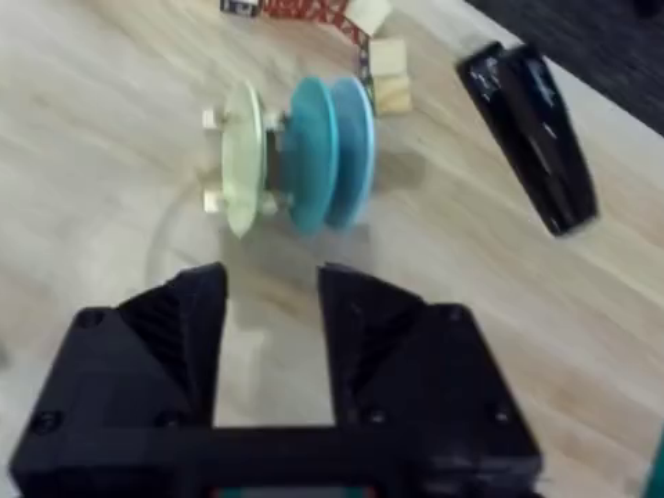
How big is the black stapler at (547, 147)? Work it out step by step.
Real span: about 17.1 cm
Opposite edges: (488, 45), (589, 220)
Span in pixels = sqrt((589 - 488)^2 + (220 - 45)^2) = 202 px
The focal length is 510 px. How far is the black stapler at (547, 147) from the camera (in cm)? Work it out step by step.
Distance from the camera = focal length * real span / span in pixels = 510 * 17.1 / 202 = 43.2 cm
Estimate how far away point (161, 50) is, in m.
0.416
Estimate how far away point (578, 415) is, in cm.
48.2
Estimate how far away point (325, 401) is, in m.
0.458
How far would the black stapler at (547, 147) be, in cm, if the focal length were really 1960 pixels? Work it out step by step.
Distance from the camera = focal length * real span / span in pixels = 1960 * 17.1 / 202 = 165.9 cm
